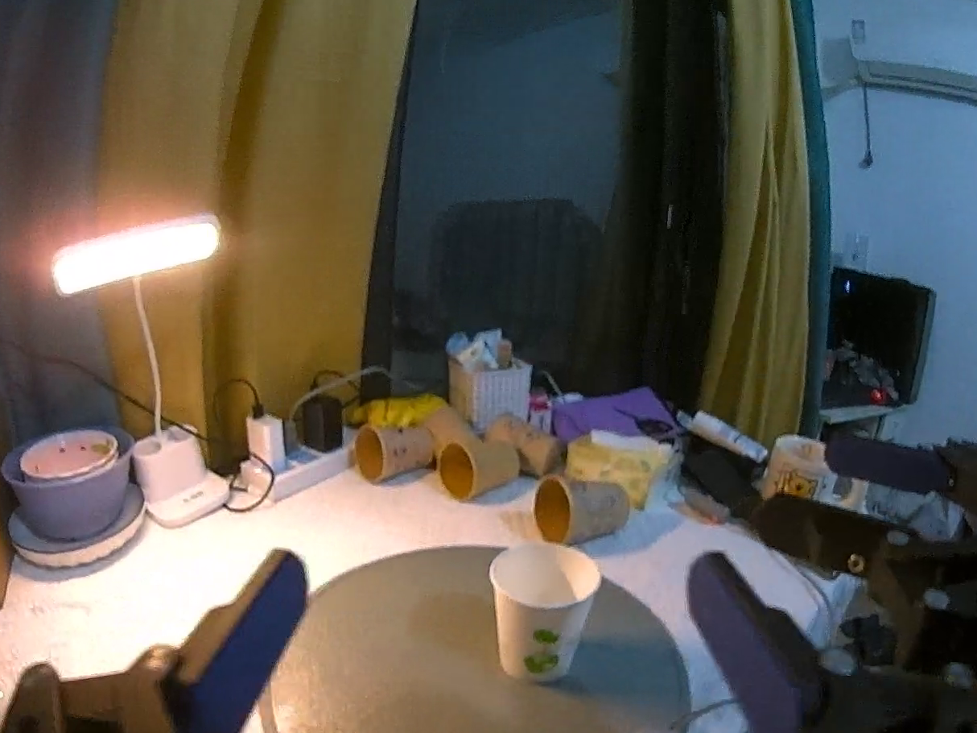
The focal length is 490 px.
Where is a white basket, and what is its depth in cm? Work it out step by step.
Position in the image: (480, 394)
Opposite edges: (450, 396), (529, 395)
Apparent size = √((529 − 450)² + (396 − 395)²) = 79 px
Physical size ≈ 11.8 cm
Depth = focal length × physical size ÷ apparent size = 490 × 11.8 ÷ 79 = 73.2 cm
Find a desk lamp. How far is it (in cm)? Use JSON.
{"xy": [176, 481], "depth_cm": 48.0}
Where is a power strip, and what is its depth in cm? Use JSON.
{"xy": [306, 466], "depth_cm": 57.2}
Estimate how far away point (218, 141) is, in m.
0.40
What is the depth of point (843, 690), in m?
0.06
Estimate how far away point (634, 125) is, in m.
1.12
